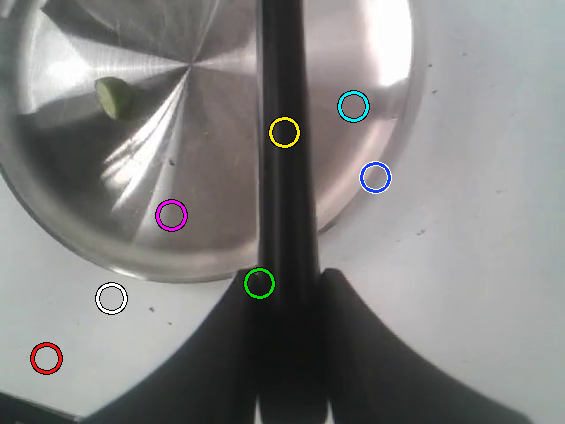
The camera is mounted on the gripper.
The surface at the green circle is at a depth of 10.5 cm.
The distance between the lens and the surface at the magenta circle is 26.7 cm.
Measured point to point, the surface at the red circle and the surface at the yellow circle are 25.3 cm apart.
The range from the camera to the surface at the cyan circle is 25.8 cm.
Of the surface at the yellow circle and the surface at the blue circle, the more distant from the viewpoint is the surface at the blue circle.
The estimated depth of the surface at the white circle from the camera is 27.4 cm.
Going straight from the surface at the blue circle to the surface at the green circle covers 16.5 cm.
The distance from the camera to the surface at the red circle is 27.8 cm.
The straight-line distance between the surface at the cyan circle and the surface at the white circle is 19.0 cm.
